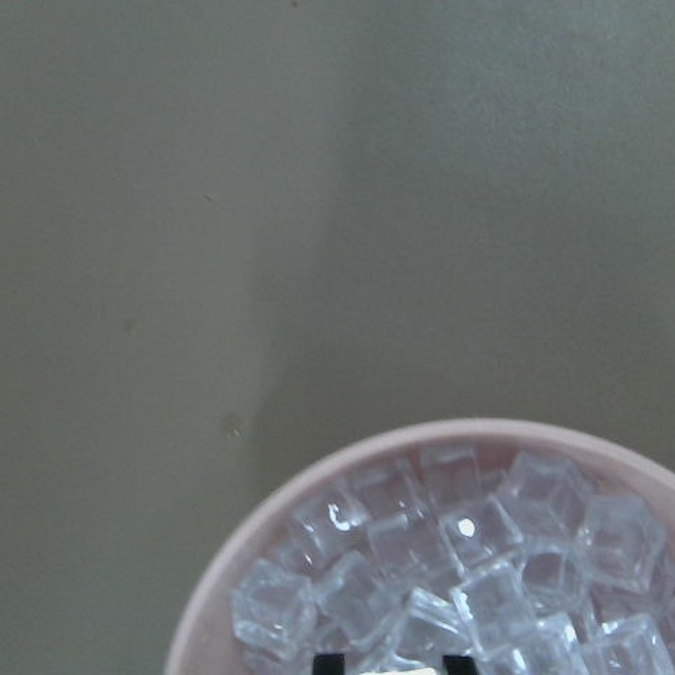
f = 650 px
The width across the ice at [274, 612] works out to 3.1 centimetres.
